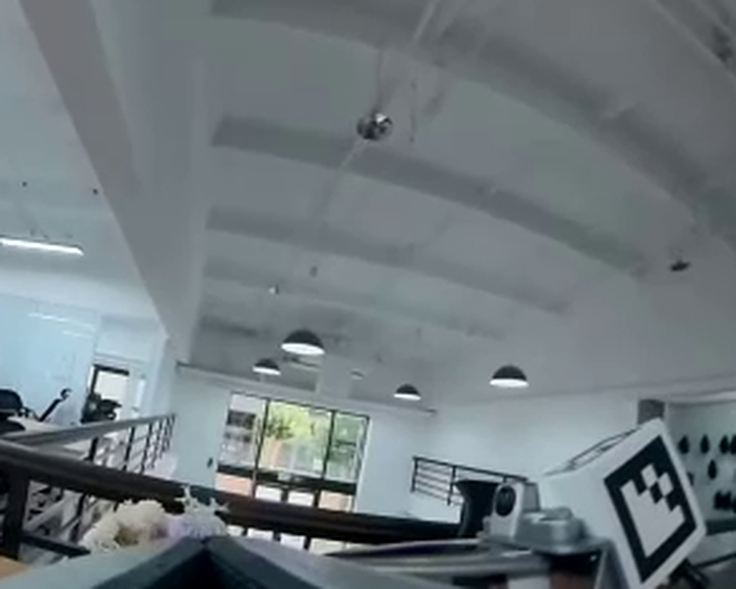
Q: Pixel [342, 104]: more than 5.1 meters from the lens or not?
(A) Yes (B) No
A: B
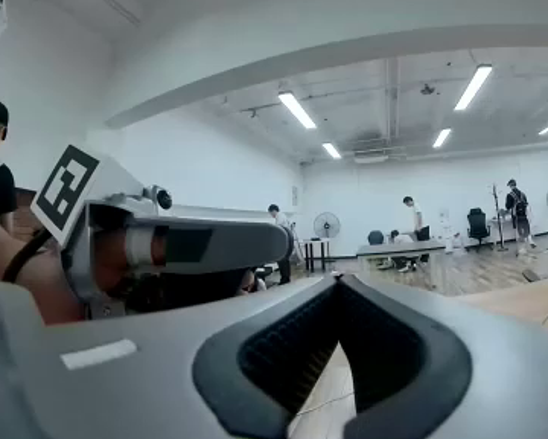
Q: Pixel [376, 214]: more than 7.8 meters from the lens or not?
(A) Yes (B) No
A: B
